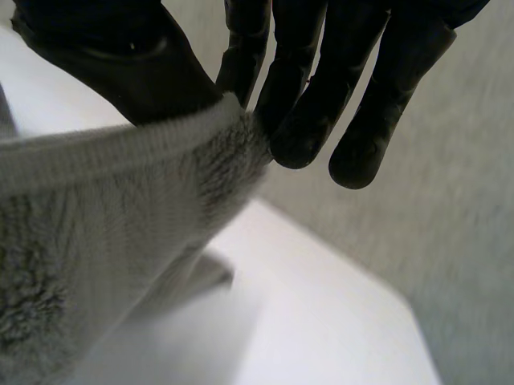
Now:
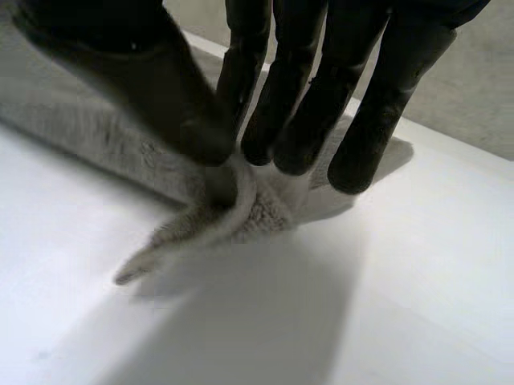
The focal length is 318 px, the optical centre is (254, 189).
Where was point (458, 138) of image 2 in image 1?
[292, 219]
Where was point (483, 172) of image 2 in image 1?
[295, 259]
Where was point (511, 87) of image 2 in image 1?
[332, 185]
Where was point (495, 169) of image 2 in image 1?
[309, 256]
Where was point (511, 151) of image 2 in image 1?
[330, 237]
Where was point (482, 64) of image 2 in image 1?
[314, 161]
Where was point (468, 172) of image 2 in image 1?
[281, 258]
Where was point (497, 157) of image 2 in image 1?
[318, 242]
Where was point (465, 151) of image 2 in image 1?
[290, 235]
